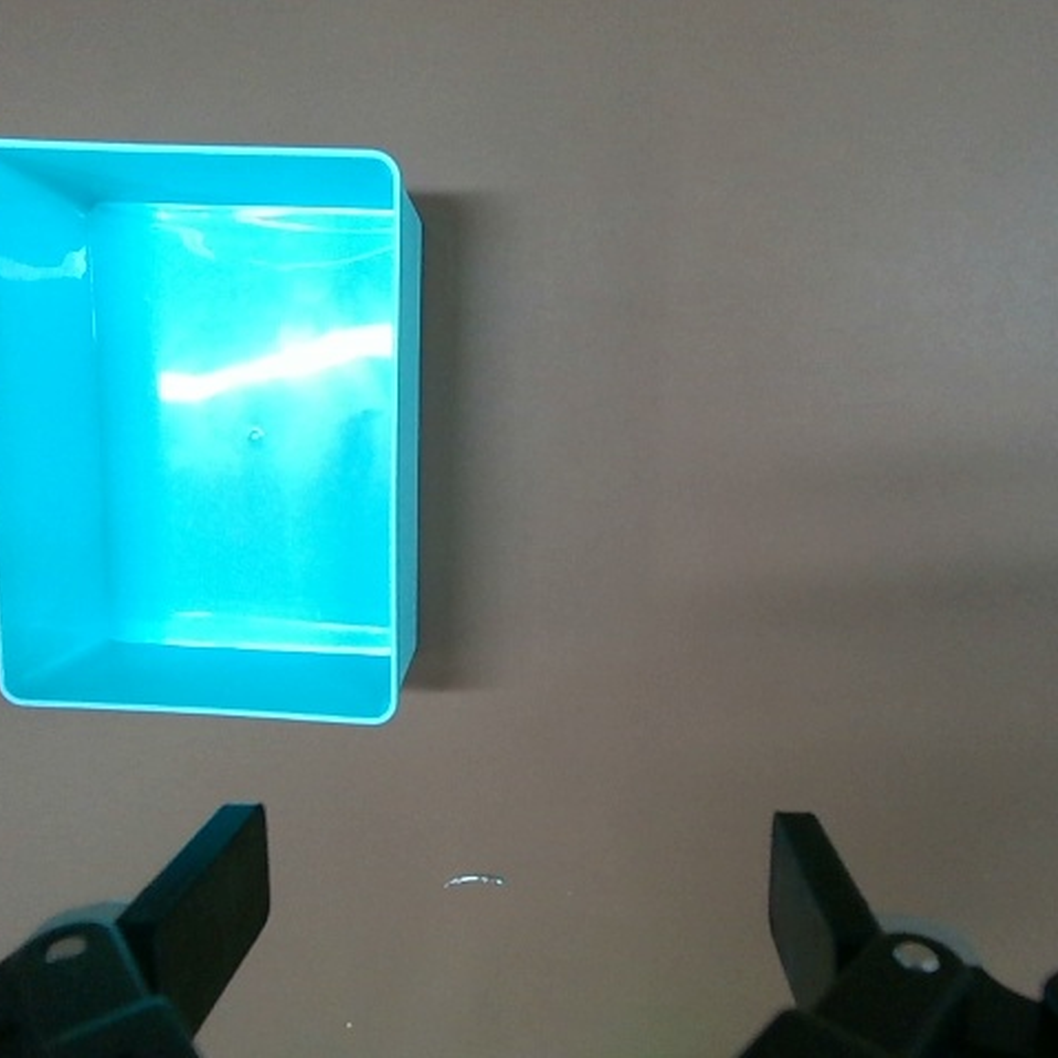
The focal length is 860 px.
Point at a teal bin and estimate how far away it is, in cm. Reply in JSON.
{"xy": [197, 312], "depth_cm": 56.8}
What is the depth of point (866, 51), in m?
0.531
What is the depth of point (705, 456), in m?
0.575
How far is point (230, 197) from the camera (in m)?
0.539
